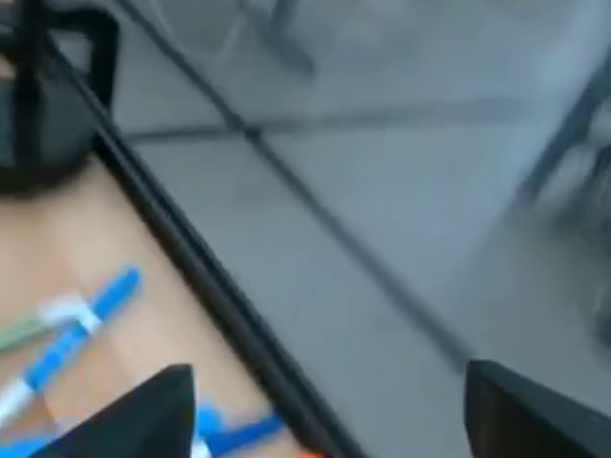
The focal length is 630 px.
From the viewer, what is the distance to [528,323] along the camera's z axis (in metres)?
1.960

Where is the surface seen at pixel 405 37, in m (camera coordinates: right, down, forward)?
(0.543, -1.054, 3.607)

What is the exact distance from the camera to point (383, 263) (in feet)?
6.433

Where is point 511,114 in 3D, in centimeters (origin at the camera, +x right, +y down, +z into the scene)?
(101.4, -55.9, 322.9)

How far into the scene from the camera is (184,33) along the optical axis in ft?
9.076

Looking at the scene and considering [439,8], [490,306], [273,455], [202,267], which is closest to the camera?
[273,455]

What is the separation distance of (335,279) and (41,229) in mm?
1478

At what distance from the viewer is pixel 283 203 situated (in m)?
2.061

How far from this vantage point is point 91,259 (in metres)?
0.390

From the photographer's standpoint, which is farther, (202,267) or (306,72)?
(306,72)

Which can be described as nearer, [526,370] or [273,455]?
[273,455]

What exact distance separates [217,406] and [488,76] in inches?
137.47

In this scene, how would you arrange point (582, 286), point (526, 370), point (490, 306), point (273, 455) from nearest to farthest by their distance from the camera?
point (273, 455) < point (526, 370) < point (490, 306) < point (582, 286)

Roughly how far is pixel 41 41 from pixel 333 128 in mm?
2138

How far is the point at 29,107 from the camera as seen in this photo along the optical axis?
17.71 inches

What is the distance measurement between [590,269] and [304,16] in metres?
1.911

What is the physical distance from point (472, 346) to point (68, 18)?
1516 millimetres

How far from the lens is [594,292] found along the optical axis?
7.300 feet

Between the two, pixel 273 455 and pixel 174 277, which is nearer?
pixel 273 455

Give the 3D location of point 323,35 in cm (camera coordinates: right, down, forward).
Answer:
(8.3, -95.9, 322.1)

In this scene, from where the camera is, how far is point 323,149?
2.390 meters

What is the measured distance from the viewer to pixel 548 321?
2.001 metres

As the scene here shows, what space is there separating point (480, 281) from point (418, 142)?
82.5cm
